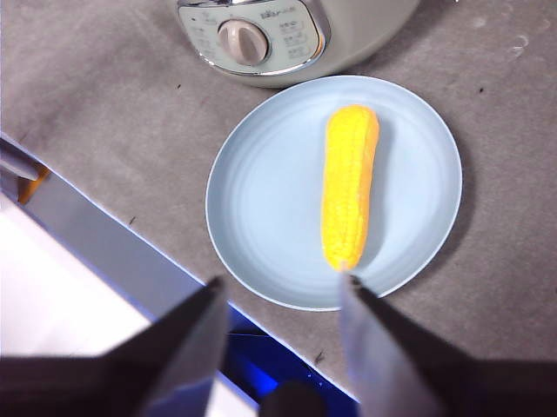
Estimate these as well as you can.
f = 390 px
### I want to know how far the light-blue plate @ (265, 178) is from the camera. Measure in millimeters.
348 mm.

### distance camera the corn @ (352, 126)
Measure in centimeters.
29.9 cm.

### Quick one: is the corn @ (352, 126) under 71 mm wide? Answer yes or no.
Yes.

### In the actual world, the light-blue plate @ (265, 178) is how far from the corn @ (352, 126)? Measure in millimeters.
92 mm.

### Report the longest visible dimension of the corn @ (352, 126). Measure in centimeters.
12.9 cm.

